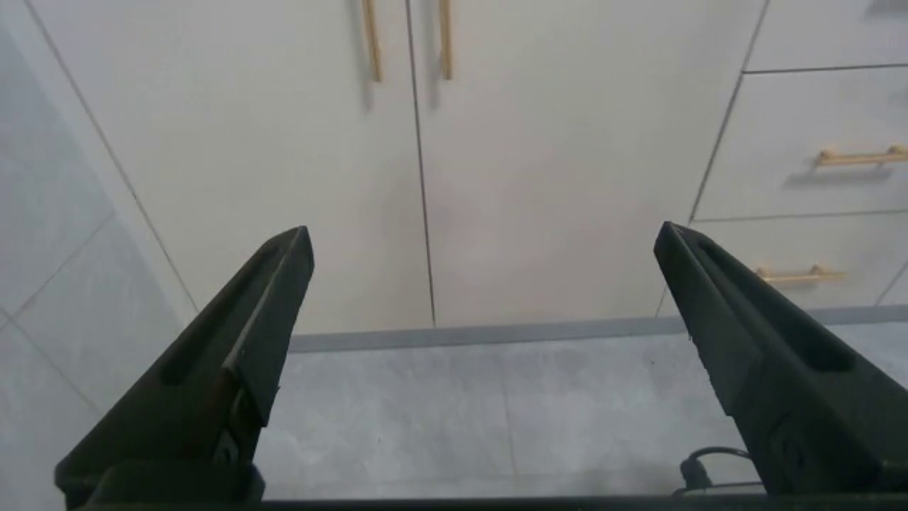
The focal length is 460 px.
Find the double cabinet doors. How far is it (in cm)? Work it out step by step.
Location: (569, 142)
Endpoints: (119, 166), (707, 166)
Size in the image = 707 - 119 = 588 px
Physical size ≈ 78.3 cm
Distance = focal length · physical size / size in the image = 460 · 78.3 / 588 = 61.3 cm
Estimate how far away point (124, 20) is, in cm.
48.6
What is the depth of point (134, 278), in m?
0.689
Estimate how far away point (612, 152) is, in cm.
60.4
